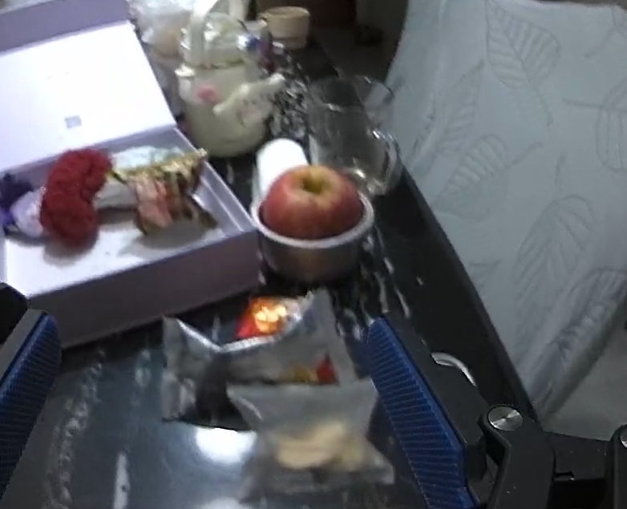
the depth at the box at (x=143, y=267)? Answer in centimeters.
34.2 cm
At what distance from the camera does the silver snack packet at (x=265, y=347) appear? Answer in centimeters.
29.9 cm
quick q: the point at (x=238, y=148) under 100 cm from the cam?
yes
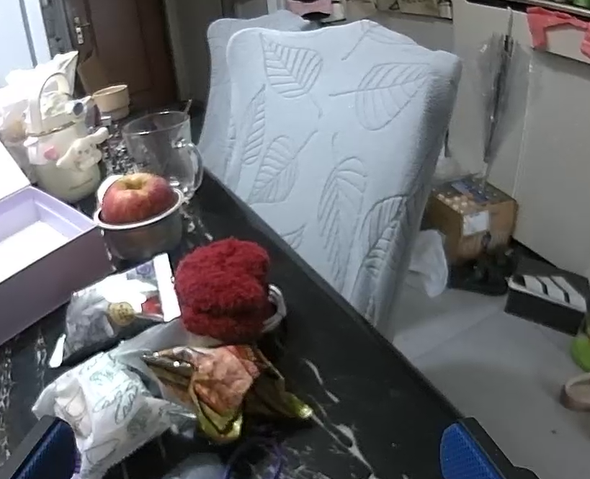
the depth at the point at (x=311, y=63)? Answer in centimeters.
61.4 cm
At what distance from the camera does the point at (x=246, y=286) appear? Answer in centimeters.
28.9 cm
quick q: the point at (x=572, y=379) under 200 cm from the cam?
yes
